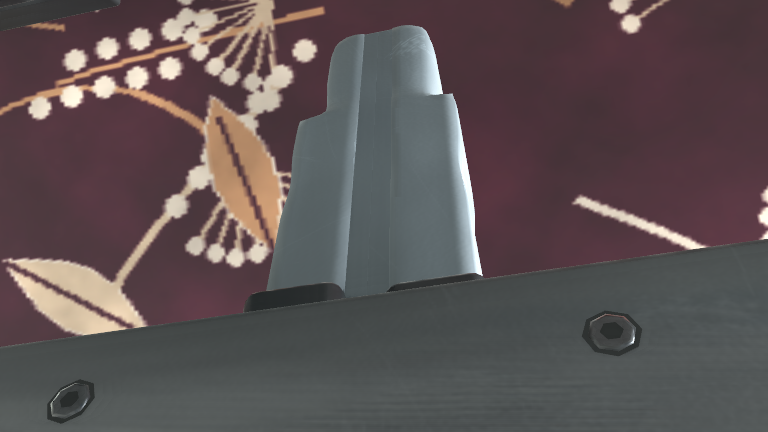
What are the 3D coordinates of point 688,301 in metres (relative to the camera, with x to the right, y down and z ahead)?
(0.026, 0.007, 0.060)

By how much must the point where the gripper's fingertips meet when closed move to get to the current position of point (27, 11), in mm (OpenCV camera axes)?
(-79, -14, 4)

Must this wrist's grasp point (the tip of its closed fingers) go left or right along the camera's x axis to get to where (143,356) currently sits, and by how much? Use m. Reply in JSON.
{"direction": "left", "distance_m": 0.025}

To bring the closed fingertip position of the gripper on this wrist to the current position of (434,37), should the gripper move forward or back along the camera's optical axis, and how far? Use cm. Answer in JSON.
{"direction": "forward", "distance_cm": 8.1}

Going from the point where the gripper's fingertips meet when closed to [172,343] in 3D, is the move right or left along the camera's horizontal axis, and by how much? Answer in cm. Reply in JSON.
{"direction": "left", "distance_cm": 2.2}

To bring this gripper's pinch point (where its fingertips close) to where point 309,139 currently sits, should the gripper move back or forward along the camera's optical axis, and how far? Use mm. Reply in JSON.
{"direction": "back", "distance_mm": 33}

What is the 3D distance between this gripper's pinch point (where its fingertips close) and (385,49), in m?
0.01

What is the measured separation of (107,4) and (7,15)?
21mm

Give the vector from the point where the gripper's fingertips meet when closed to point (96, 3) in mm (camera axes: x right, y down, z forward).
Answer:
(-65, -17, 6)

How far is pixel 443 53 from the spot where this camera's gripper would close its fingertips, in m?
0.09

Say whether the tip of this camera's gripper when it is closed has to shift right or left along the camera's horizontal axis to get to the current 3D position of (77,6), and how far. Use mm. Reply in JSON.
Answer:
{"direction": "left", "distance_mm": 69}

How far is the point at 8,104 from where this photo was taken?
24.3 cm

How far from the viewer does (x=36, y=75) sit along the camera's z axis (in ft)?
0.80

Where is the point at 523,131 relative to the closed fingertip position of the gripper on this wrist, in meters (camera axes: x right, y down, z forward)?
(0.044, 0.004, 0.075)

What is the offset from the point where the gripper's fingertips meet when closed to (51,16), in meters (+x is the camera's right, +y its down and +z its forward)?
(-0.076, -0.014, 0.009)

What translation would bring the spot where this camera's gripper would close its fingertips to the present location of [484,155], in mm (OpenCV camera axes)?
(31, 11, 75)

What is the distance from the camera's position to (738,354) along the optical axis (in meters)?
0.06

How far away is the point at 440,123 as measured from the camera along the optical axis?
11.2 centimetres
